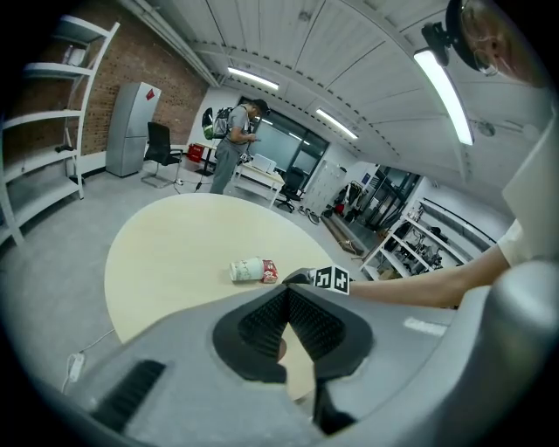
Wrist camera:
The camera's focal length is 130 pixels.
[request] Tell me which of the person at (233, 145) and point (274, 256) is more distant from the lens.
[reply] That would be the person at (233, 145).
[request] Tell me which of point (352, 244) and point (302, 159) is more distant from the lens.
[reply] That would be point (302, 159).
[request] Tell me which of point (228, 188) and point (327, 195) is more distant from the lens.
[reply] That would be point (327, 195).
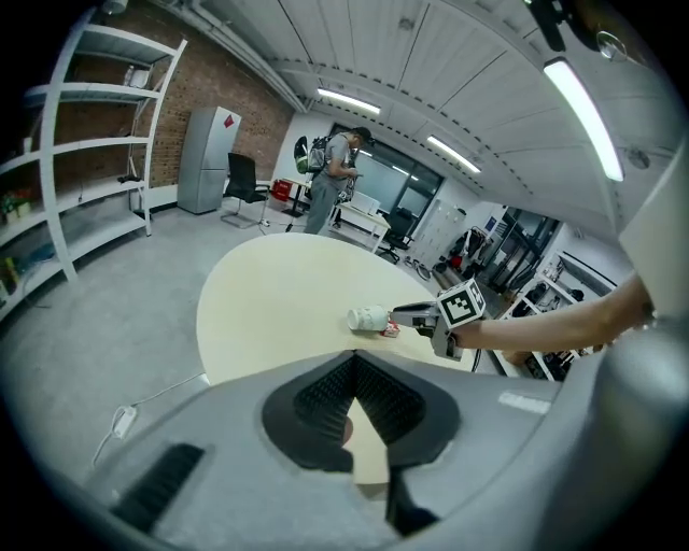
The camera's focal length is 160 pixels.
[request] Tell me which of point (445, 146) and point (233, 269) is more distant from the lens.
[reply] That would be point (445, 146).
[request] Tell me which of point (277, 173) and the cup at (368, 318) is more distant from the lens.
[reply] That would be point (277, 173).
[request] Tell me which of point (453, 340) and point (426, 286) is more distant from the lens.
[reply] That would be point (426, 286).
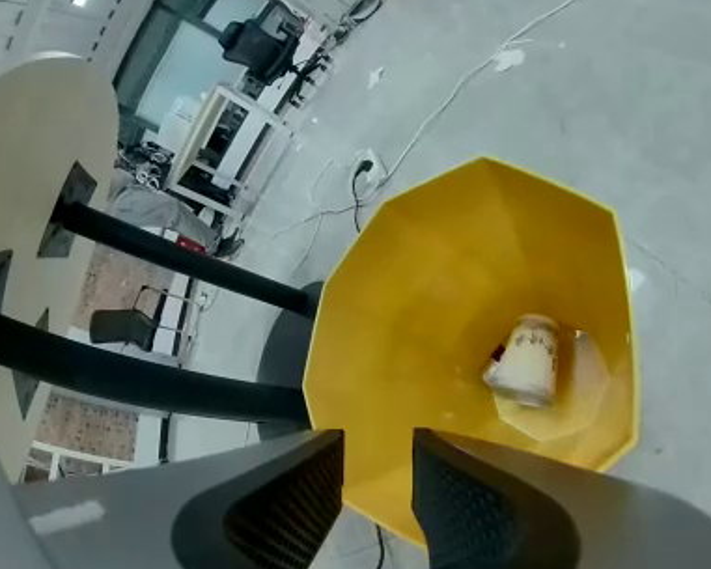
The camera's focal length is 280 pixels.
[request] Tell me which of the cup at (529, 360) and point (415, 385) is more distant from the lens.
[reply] That would be point (415, 385).
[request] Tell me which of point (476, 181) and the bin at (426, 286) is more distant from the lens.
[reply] That would be the bin at (426, 286).
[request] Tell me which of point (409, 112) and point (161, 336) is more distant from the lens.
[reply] That would be point (161, 336).
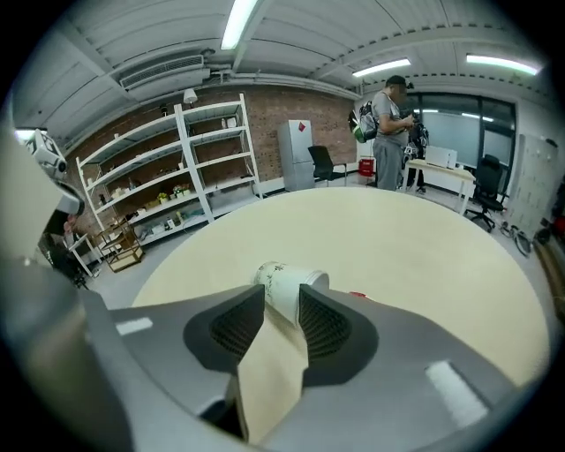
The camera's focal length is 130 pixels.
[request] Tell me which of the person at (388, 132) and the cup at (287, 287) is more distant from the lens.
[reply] That would be the person.
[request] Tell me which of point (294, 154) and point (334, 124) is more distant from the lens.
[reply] That would be point (334, 124).
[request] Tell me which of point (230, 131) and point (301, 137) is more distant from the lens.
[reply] That would be point (301, 137).
